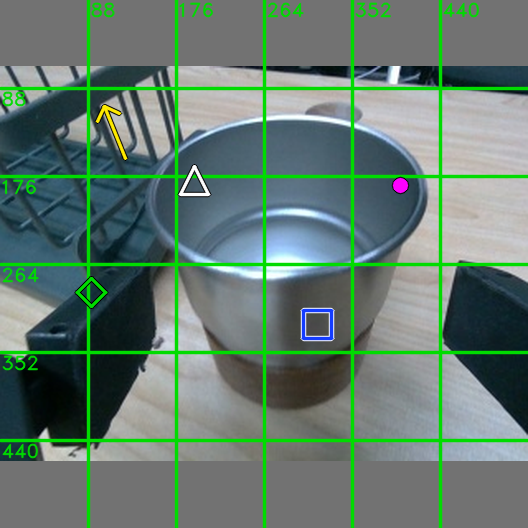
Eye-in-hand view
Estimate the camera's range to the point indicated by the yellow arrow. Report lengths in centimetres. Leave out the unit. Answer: 36.6
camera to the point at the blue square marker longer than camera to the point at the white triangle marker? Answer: nope
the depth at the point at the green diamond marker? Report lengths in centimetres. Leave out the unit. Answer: 7.1
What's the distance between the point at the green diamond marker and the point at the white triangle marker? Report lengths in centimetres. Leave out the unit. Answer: 6.4
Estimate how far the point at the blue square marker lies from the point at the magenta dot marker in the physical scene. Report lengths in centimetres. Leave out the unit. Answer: 5.1
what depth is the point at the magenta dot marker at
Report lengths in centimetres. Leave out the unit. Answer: 11.0
